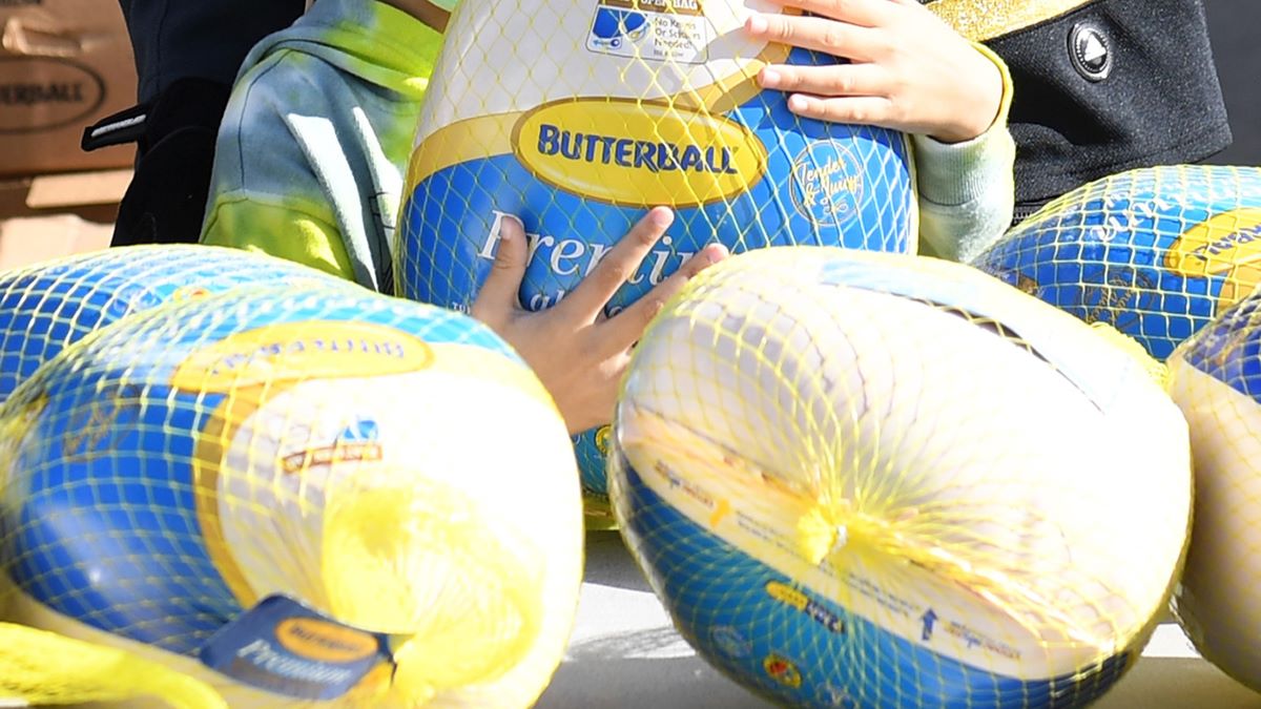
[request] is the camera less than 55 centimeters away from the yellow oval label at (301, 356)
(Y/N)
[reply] N
